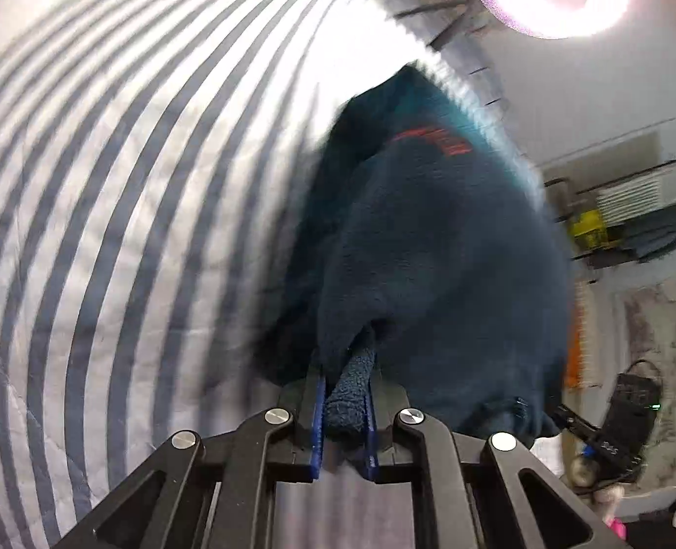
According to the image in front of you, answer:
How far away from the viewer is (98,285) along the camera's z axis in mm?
99

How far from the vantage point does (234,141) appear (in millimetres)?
157

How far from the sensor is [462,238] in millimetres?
131

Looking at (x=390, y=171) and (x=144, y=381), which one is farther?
(x=390, y=171)

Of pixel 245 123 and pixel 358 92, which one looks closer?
pixel 245 123

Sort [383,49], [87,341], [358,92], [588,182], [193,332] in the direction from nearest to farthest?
[87,341] < [193,332] < [358,92] < [383,49] < [588,182]

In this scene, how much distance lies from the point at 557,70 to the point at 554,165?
93.0 cm

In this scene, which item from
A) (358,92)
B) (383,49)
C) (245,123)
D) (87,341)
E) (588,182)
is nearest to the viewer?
(87,341)

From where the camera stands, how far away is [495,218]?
0.455 feet

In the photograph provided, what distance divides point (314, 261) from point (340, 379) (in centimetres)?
7.9

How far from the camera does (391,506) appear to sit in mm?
170

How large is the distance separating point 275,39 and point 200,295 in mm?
228

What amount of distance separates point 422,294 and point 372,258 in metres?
0.026

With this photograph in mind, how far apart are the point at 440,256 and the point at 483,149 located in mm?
71

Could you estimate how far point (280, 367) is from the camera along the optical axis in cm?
14.2

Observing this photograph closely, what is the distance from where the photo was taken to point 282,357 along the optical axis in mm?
143

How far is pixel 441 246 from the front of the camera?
128mm

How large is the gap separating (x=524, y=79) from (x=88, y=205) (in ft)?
6.884

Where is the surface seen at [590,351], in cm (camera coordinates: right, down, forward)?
(164.1, 48.5, 140.1)

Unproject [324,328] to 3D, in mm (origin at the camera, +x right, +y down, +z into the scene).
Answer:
(-5, 20, 112)

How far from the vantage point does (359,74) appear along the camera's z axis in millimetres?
264

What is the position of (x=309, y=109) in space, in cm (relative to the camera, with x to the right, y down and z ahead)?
(-2.1, -12.4, 20.3)

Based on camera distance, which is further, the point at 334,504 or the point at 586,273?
the point at 586,273
